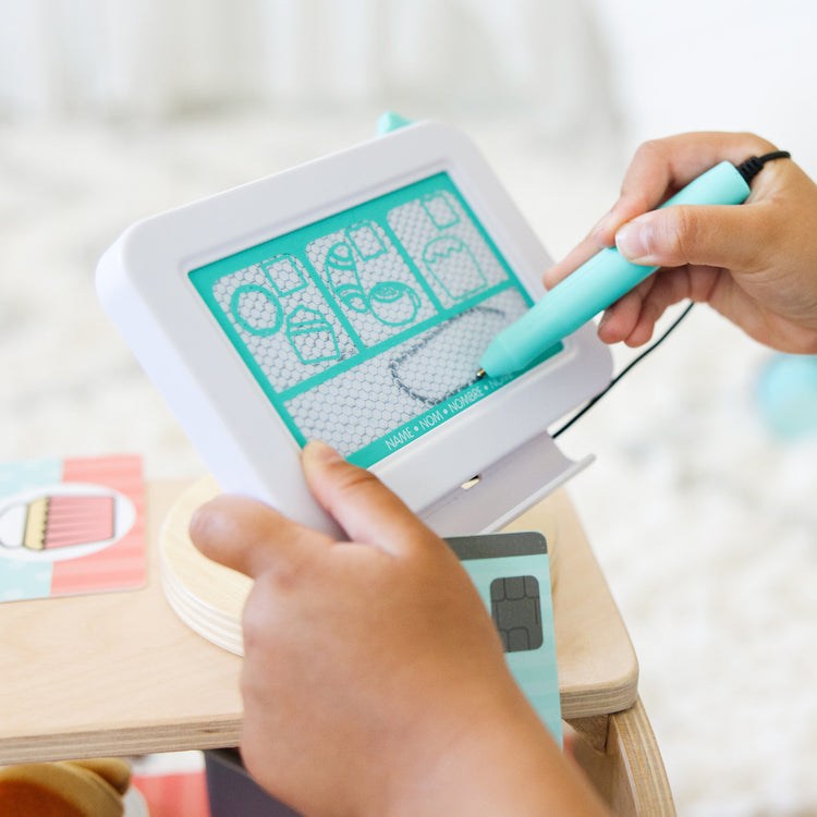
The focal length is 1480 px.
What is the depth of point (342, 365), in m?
0.381
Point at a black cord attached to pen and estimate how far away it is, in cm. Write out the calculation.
Position in the image: (747, 177)
Opposite edges: (553, 438), (773, 150)
Apparent span = sqrt((773 - 553)**2 + (438 - 150)**2) = 362 px
Physical span ~ 10.9 cm
Distance from the camera = focal length * physical span / apparent span = 1480 * 10.9 / 362 = 44.6 cm
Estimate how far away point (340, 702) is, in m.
0.324
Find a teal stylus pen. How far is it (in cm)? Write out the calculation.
Position in the image: (605, 277)
Opposite edges: (478, 375), (781, 150)
Apparent span = sqrt((781 - 478)**2 + (375 - 150)**2) = 377 px
Physical span ~ 10.3 cm
Distance from the camera = focal length * physical span / apparent span = 1480 * 10.3 / 377 = 40.4 cm
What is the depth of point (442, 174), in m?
0.428
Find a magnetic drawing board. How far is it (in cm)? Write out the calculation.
Position in the image: (357, 328)
Opposite edges: (105, 254), (588, 398)
Apparent span = sqrt((588 - 105)**2 + (398 - 254)**2) = 504 px
Physical span ~ 13.2 cm
Distance from the camera = focal length * physical span / apparent span = 1480 * 13.2 / 504 = 38.8 cm
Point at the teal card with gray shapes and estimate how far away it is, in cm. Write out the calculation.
Position in the image: (520, 610)
Opposite edges: (494, 534), (561, 739)
Apparent span = sqrt((561 - 494)**2 + (739 - 534)**2) = 216 px
Physical span ~ 5.4 cm
Distance from the camera = focal length * physical span / apparent span = 1480 * 5.4 / 216 = 37.0 cm
